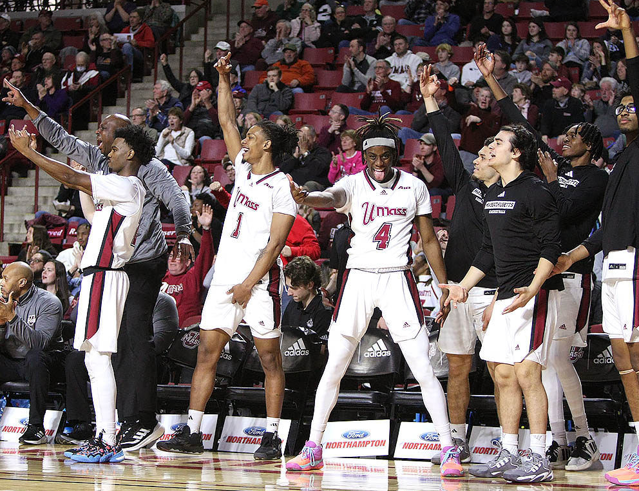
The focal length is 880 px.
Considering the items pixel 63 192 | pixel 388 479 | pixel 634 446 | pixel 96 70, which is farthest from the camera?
pixel 96 70

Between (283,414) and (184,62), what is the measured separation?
1037 cm

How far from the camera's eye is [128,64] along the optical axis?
14738mm

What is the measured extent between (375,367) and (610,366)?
1.64 m

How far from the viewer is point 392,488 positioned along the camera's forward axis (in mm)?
4511

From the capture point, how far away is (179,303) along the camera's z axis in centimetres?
824

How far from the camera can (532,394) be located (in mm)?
4807

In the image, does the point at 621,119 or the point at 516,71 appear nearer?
the point at 621,119

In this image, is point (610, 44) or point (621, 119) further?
point (610, 44)

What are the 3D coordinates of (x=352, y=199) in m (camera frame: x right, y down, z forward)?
(0.20, -0.29, 5.57)

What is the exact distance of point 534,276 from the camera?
15.6ft

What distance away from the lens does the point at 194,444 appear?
19.1 ft

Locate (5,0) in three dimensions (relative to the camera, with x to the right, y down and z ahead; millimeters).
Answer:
(-6596, -5135, 18502)

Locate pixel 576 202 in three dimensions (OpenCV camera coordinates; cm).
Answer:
(162, -27, 561)

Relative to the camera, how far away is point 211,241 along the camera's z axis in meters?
8.25

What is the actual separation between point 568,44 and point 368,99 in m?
2.92

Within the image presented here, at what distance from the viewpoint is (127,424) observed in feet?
19.7

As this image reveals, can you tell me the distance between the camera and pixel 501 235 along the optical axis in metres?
4.99

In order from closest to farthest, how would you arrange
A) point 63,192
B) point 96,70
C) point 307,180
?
point 307,180, point 63,192, point 96,70

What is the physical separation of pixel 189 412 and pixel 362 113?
6712 mm

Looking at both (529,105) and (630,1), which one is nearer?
(529,105)

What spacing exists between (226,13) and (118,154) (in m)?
11.8

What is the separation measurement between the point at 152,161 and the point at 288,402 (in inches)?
80.7
